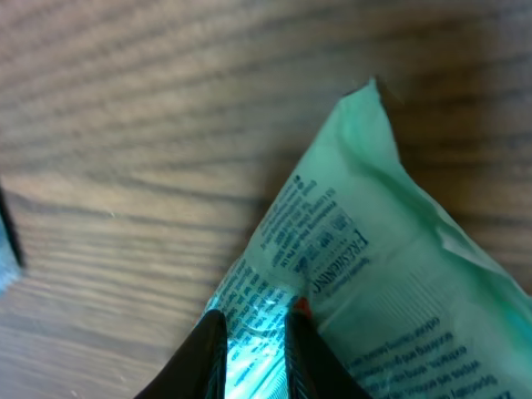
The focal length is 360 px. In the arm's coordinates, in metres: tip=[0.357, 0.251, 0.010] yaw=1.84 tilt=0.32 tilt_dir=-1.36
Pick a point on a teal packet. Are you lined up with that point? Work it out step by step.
Teal packet: at (431, 327)
Spot straight below the gripper: (259, 328)
Offset right in the picture: about 0.040 m
Offset up in the picture: about 0.013 m
Picture right, in the arm's axes = (cos(yaw), sin(yaw)) = (cos(1.84), sin(1.84)) = (-0.266, 0.964)
Picture up, in the arm's axes = (-sin(yaw), cos(yaw)) = (-0.964, -0.266)
Move = offset right * picture right + offset up * picture up = 0.040 * (-0.266, 0.964) + 0.013 * (-0.964, -0.266) = (-0.023, 0.035) m
Target = tip + move = (0.357, 0.251) + (-0.023, 0.035) = (0.334, 0.286) m
Length of the move = sqrt((-0.023)^2 + 0.035^2) = 0.042 m
Lined up (within 0.02 m)? 0.042 >= 0.02, so no
